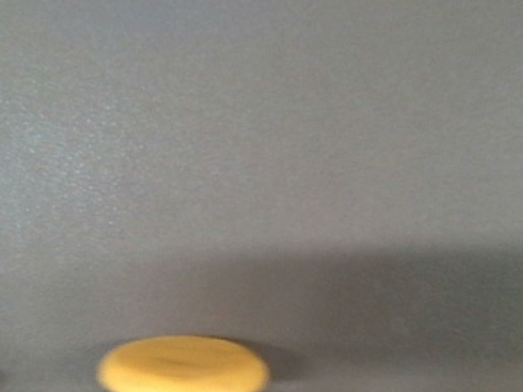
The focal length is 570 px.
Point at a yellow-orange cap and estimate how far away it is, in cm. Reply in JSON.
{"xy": [181, 379], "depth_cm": 12.1}
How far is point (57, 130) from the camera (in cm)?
15.0
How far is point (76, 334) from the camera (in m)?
0.154
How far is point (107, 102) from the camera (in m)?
0.148
